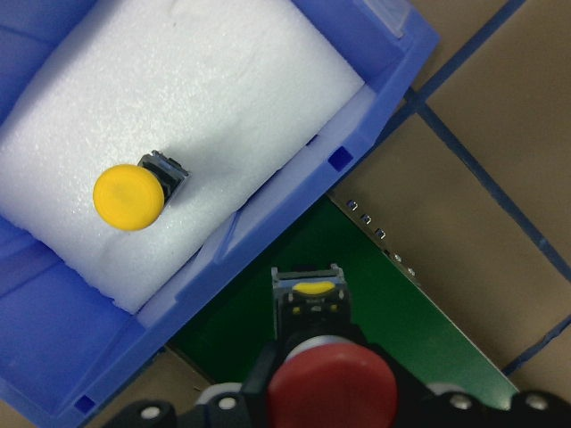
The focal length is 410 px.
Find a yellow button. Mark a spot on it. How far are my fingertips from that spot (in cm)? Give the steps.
Where the fingertips would meet: pixel (320, 363), depth ≈ 16.0 cm
Yellow button: pixel (128, 192), depth ≈ 22.7 cm
Forward = object depth − fingertip depth = 22.7 − 16.0 = 6.7 cm
Right of the fingertips ≈ -10.0 cm
Down from the fingertips ≈ -7.0 cm
Total distance = √(forward² + right² + down²) = √(6.7² + (-10.0)² + (-7.0)²) = 13.9 cm
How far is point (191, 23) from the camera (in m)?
0.281
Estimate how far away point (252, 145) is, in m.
0.299
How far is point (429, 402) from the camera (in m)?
0.109
